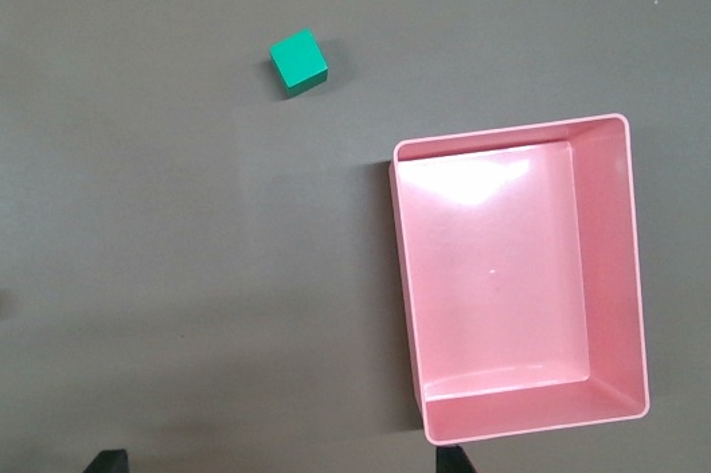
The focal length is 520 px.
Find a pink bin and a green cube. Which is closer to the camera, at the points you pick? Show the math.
Pink bin: pixel (516, 223), depth ≈ 63.2 cm
Green cube: pixel (297, 58), depth ≈ 56.9 cm
Compare the depths: 56.9 < 63.2
Closer: green cube
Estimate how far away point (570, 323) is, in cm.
64.3
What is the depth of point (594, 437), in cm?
65.7
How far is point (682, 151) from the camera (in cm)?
62.5
